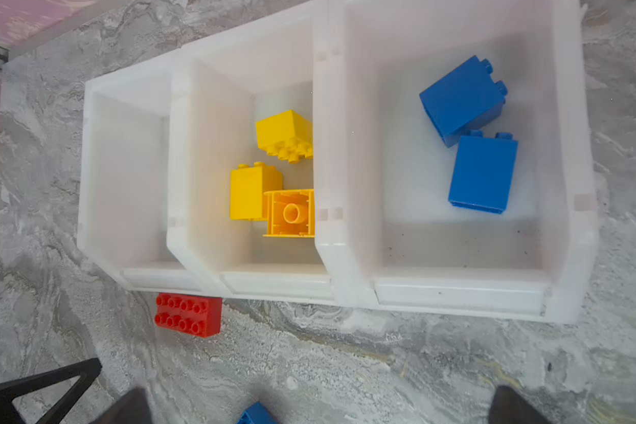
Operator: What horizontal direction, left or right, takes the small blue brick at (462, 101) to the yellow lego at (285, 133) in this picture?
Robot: Left.
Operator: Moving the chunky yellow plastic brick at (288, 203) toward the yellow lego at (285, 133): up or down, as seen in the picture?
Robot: Up.
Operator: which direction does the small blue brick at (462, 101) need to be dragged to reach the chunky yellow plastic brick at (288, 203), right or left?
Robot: Left.
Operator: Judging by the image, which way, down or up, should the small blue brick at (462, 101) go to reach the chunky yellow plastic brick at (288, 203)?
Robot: Down.
